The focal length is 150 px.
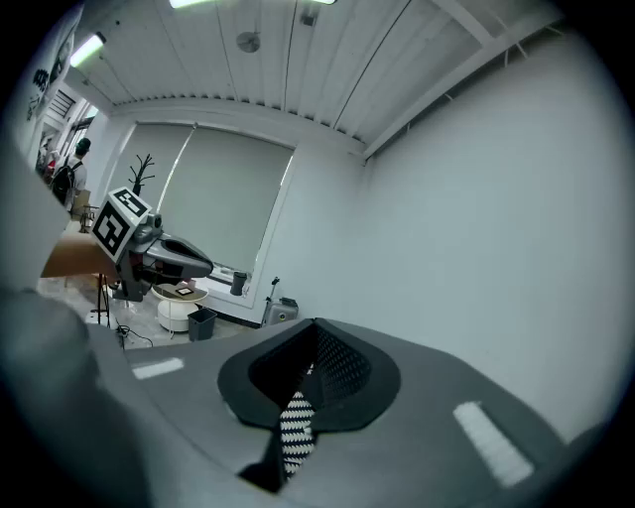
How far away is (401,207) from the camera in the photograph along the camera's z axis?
48.40 inches

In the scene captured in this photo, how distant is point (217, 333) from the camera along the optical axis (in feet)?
4.96

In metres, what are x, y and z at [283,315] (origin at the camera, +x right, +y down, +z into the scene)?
(-0.392, 0.781, 1.660)

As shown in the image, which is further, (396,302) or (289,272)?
(289,272)

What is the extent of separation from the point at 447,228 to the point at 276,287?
6.282ft

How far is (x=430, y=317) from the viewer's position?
0.69 m

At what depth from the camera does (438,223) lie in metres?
0.82

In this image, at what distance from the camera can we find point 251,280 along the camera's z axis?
1.87 m

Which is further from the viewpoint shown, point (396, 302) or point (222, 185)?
point (222, 185)

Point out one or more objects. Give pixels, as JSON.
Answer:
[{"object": "slatted ceiling", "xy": [298, 59]}]

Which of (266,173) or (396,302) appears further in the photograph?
(266,173)

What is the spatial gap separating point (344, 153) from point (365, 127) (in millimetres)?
488

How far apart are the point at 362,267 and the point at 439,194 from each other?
3.291 feet

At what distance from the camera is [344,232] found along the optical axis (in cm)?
207.0

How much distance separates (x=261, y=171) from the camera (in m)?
2.00

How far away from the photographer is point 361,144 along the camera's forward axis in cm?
197.1

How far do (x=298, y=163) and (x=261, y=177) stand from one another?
1.890 feet

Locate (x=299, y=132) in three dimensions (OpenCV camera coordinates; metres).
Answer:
(-0.252, -1.703, 1.851)
